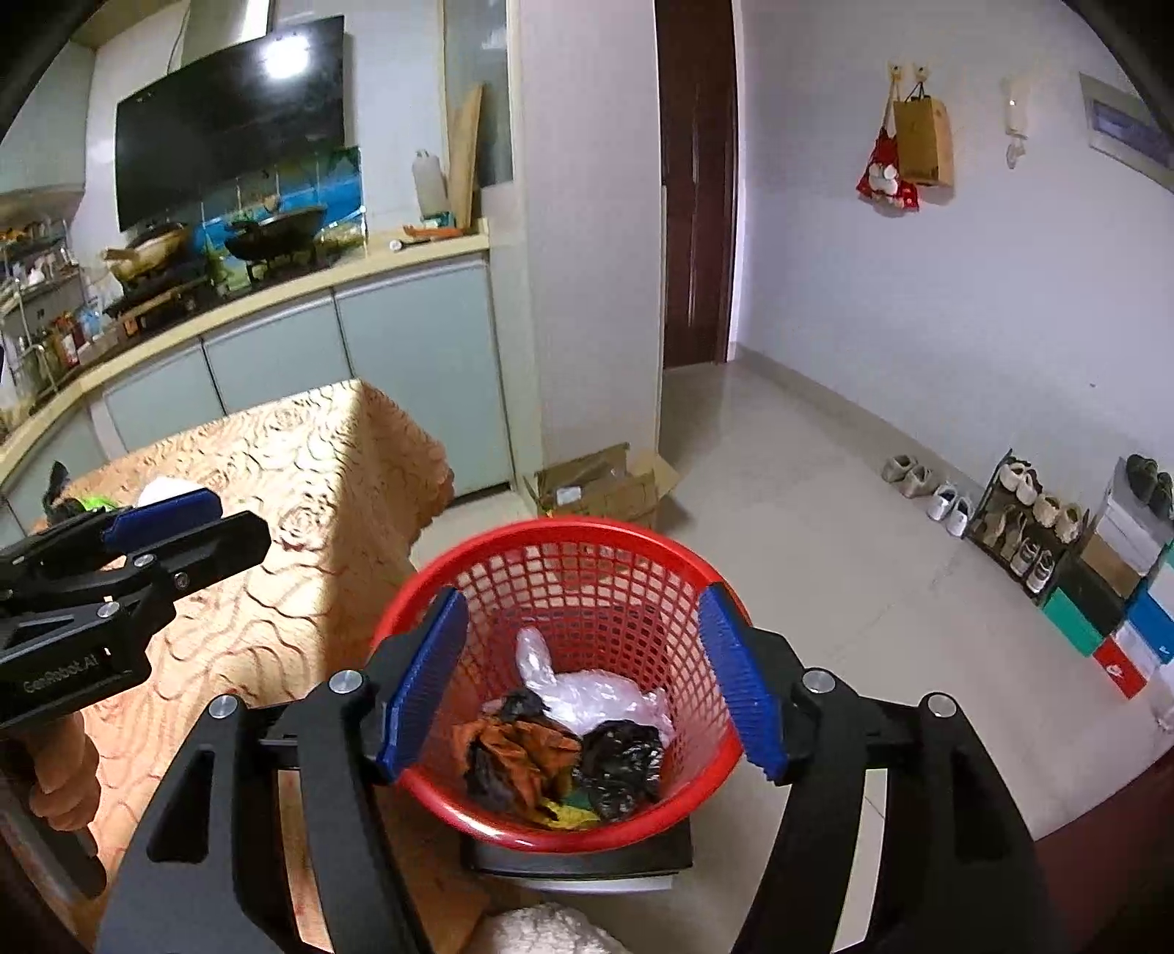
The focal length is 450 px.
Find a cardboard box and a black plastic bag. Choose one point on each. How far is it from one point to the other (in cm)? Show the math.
Cardboard box: at (625, 492), depth ≈ 102.6 cm
Black plastic bag: at (617, 773), depth ≈ 19.4 cm
Gap in the image plane ≈ 14.7 cm
Depth gap = 102.6 - 19.4 = 83.2 cm
Distance = sqrt(gap in the image plane^2 + depth gap^2) = sqrt(14.7^2 + 83.2^2) = 84.5 cm
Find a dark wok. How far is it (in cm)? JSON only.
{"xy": [287, 233], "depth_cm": 85.7}
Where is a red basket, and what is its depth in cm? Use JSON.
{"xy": [609, 591], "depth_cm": 31.7}
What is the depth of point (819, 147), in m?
1.282
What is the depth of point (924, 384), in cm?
132.7
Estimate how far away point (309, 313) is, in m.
0.854
